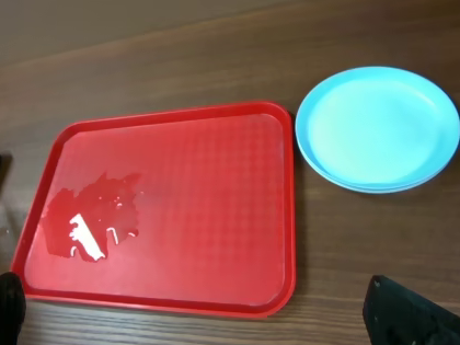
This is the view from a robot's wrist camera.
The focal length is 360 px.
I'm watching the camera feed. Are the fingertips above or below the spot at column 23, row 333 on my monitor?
Above.

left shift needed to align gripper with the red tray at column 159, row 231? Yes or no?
Yes.

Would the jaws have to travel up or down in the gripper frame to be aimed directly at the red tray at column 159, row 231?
Down.

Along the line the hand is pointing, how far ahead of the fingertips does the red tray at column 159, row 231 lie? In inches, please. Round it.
13 in.

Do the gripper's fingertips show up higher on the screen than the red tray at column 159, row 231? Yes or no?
No.

